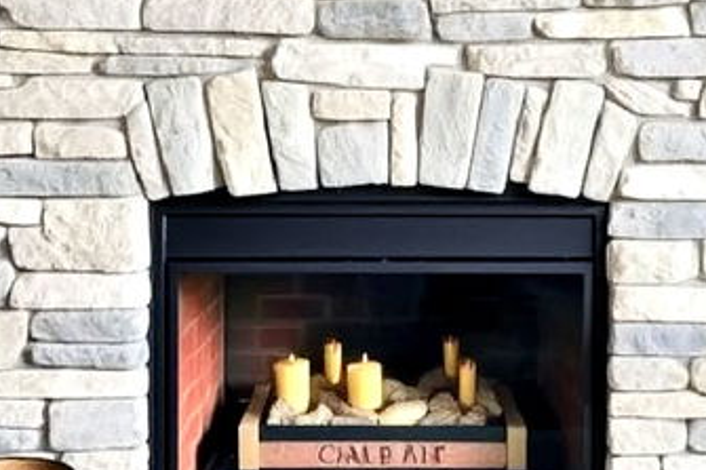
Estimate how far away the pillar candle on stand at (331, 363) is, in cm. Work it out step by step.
Edge pixels: (333, 338), (333, 388)
Physical size ≈ 10.0 cm
Size in the image = 388 − 338 = 50 px
Focal length ≈ 1520 px
Distance = focal length × physical size ÷ size in the image = 1520 × 10.0 ÷ 50 = 304.0 cm
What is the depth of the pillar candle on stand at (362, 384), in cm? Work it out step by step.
Edge pixels: (364, 355), (364, 413)
Physical size ≈ 11.4 cm
Size in the image = 413 − 355 = 58 px
Distance = focal length × physical size ÷ size in the image = 1520 × 11.4 ÷ 58 = 298.8 cm
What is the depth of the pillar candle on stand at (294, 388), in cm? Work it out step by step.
Edge pixels: (294, 354), (294, 416)
Physical size ≈ 12.2 cm
Size in the image = 416 − 354 = 62 px
Distance = focal length × physical size ÷ size in the image = 1520 × 12.2 ÷ 62 = 299.1 cm
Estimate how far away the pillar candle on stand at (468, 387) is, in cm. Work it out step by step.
Edge pixels: (468, 357), (467, 411)
Physical size ≈ 10.7 cm
Size in the image = √((468 − 467)² + (411 − 357)²) = 54 px
Distance = focal length × physical size ÷ size in the image = 1520 × 10.7 ÷ 54 = 301.2 cm
